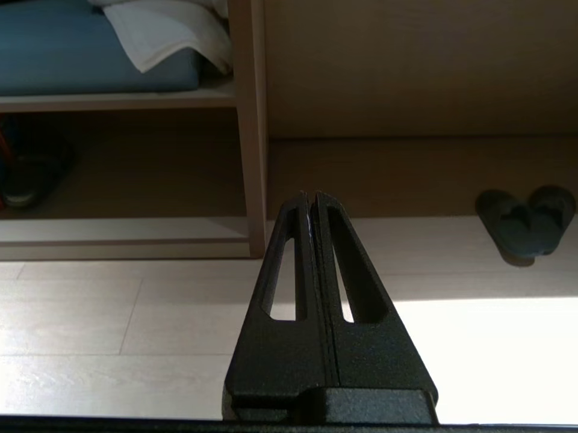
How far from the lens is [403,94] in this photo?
4.023ft

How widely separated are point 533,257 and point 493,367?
1.110 ft

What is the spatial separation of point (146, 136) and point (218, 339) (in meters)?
0.711

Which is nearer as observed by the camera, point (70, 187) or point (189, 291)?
point (189, 291)

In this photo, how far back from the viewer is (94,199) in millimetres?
1007

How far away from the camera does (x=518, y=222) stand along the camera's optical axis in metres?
1.004

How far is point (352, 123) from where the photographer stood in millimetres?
1289

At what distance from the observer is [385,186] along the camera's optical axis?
45.36 inches

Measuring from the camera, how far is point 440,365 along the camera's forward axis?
769mm

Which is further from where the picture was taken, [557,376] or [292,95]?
[292,95]

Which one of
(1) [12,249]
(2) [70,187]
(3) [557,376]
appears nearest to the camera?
(3) [557,376]

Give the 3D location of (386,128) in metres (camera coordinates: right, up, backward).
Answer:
(0.319, 0.289, -1.306)

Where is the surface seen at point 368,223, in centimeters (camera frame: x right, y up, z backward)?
(21.1, -1.7, -104.8)

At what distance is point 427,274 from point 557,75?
0.783m

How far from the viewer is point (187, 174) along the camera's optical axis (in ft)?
3.539

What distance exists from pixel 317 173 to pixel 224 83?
1.772 ft

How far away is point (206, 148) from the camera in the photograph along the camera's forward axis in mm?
1165

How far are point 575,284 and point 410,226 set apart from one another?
15.02 inches

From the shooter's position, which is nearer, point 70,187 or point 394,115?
point 70,187

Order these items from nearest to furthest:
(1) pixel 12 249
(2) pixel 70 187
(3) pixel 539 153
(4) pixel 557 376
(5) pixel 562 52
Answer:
(4) pixel 557 376 < (1) pixel 12 249 < (2) pixel 70 187 < (5) pixel 562 52 < (3) pixel 539 153

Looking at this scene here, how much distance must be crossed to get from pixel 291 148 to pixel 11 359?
930 millimetres

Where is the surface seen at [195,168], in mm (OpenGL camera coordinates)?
(-261, 137, -1096)

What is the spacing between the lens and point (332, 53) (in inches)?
44.75
